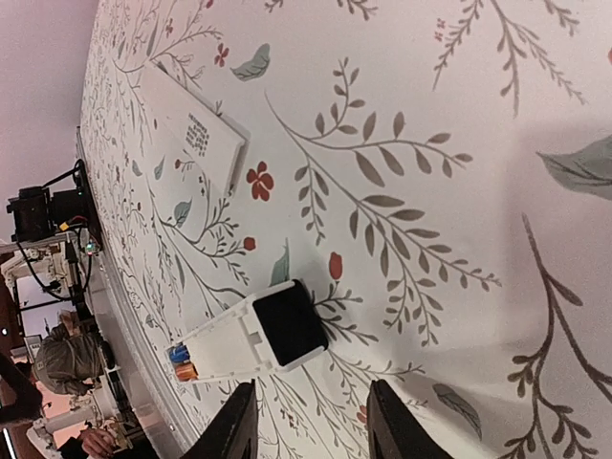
Operator: How far are the pincers' tips from the orange-red battery? No need to be exact. Spell it out.
Robot: One hundred eighteen millimetres
